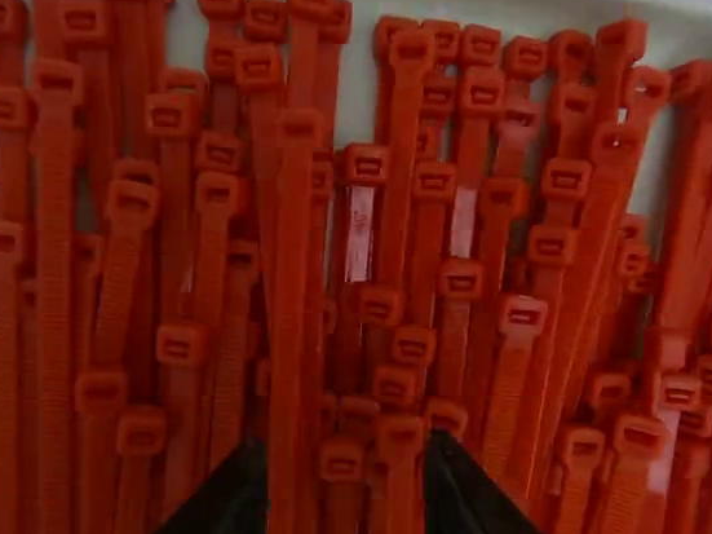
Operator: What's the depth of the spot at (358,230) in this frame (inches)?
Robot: about 4.3 in
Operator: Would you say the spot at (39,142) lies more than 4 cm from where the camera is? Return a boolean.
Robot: true
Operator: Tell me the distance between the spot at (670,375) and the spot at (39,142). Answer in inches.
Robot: about 5.5 in
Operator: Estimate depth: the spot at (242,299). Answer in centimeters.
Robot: about 10.4 cm
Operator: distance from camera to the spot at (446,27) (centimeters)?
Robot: about 11.2 cm
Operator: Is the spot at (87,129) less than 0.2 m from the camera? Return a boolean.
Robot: true
